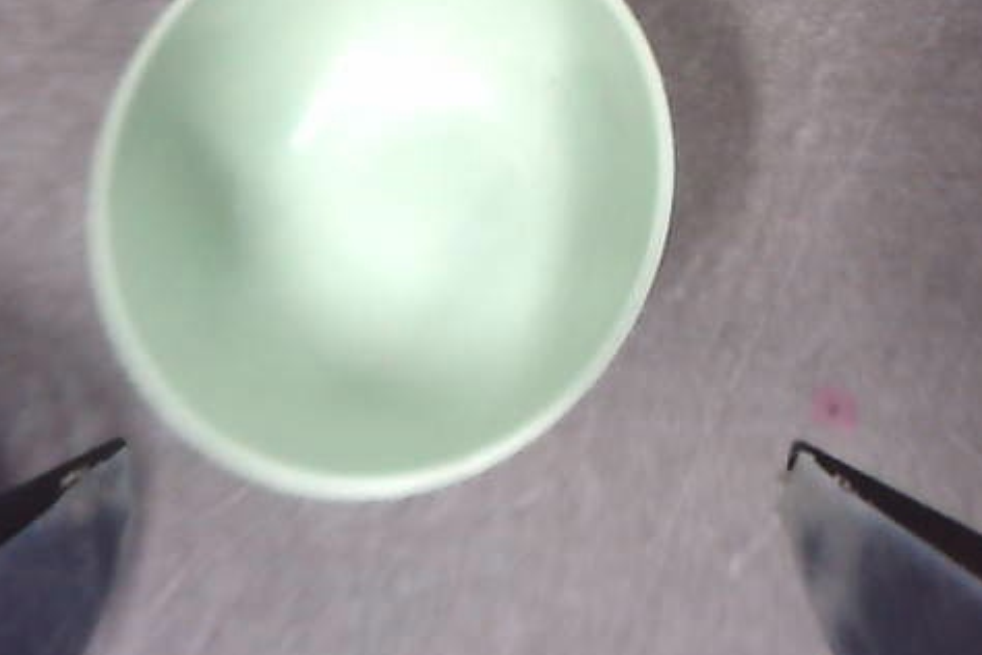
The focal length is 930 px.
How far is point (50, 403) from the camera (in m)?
0.282
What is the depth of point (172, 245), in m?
0.238
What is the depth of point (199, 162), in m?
0.247
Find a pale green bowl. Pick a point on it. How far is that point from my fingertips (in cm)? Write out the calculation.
Where the fingertips would meet: pixel (463, 465), depth ≈ 13.4 cm
Pale green bowl: pixel (386, 168), depth ≈ 26.3 cm
Ahead = object depth - fingertip depth = 26.3 - 13.4 = 12.9 cm
Right of the fingertips ≈ -2.2 cm
Down from the fingertips ≈ -5.9 cm
Distance = sqrt(ahead^2 + right^2 + down^2) = sqrt(12.9^2 + (-2.2)^2 + (-5.9)^2) = 14.4 cm
